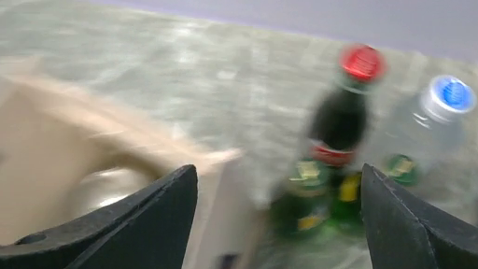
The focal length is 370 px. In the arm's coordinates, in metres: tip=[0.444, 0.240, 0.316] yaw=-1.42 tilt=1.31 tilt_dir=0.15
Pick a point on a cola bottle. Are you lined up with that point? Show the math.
Cola bottle: at (340, 126)
Going straight down, the gripper lands at: (280, 255)
Error right in the picture ≈ 0.047 m
Error up in the picture ≈ 0.081 m
Picture right, in the arm's axes = (cos(yaw), sin(yaw)) = (cos(-1.42), sin(-1.42)) = (0.150, -0.989)
Picture up, in the arm's axes = (-sin(yaw), cos(yaw)) = (0.989, 0.150)
Move = error right × picture right + error up × picture up = 0.047 × (0.150, -0.989) + 0.081 × (0.989, 0.150) = (0.087, -0.034) m
New position = tip + move = (0.444, 0.240) + (0.087, -0.034) = (0.531, 0.206) m
Distance to move = √(0.087² + (-0.034)²) = 0.093 m
Lined up (within 0.02 m)? 0.093 ≥ 0.02, so no
